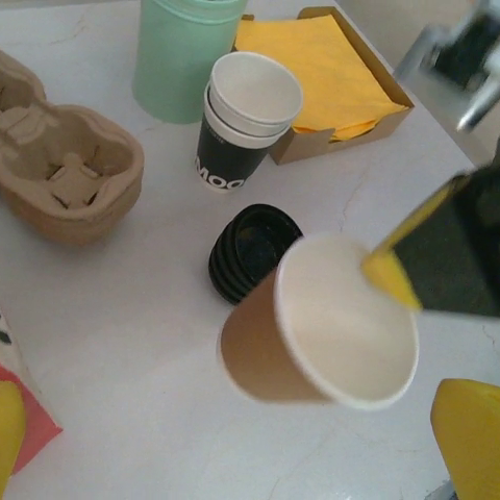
If a gradient fades the image to black at its bottom edge, which of the brown cardboard cup carrier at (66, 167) or the paper cup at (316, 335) would be dimmed more? Answer in JSON.
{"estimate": "the paper cup"}

Which object has less sideways clearance from the picture's right border, the brown cardboard cup carrier or the paper cup? Answer in JSON.
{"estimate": "the paper cup"}

A person facing the same way as the camera: which side of the brown cardboard cup carrier is the paper cup on for them, right or left? Answer in JSON.
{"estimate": "right"}

Judging sizes from this photo as if everything were the same distance away, would you overestimate or underestimate the size of the brown cardboard cup carrier relative to the paper cup? Answer in JSON.
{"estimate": "underestimate"}

In a nearest-first ordering of the brown cardboard cup carrier and the paper cup by distance from the camera, would placing the paper cup second be wrong or correct? Answer in JSON.
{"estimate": "wrong"}

Scrolling through this picture from its lower end, which of the brown cardboard cup carrier or the paper cup do you come across first? Answer in JSON.
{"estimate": "the paper cup"}

